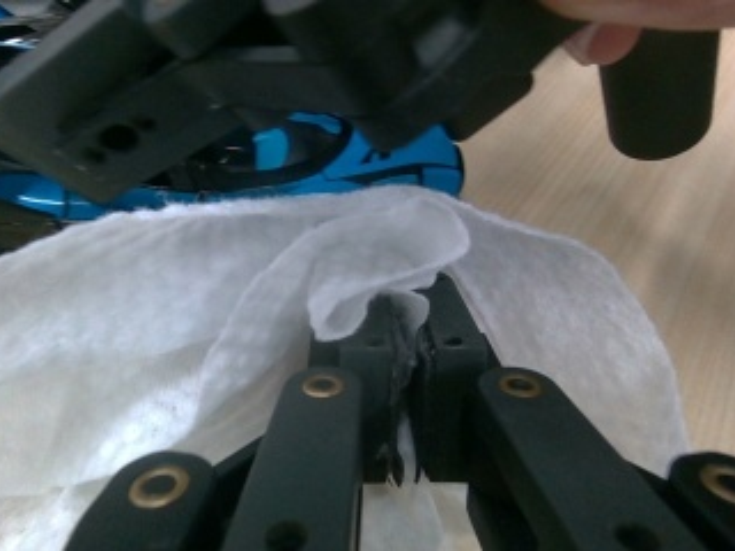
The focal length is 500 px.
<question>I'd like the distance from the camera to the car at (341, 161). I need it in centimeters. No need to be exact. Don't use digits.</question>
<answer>eleven centimetres</answer>
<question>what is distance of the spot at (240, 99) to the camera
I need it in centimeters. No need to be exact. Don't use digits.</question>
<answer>six centimetres</answer>
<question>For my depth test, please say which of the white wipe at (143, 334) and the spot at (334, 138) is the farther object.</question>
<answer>the spot at (334, 138)</answer>
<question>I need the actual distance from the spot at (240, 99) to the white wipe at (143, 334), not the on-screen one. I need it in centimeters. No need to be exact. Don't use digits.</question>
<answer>five centimetres</answer>
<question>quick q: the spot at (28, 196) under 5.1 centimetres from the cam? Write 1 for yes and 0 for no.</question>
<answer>0</answer>
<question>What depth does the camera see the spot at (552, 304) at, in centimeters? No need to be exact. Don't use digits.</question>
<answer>ten centimetres</answer>
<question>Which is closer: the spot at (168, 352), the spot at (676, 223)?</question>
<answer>the spot at (168, 352)</answer>
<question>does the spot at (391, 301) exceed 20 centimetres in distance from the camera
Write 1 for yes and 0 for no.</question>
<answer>0</answer>
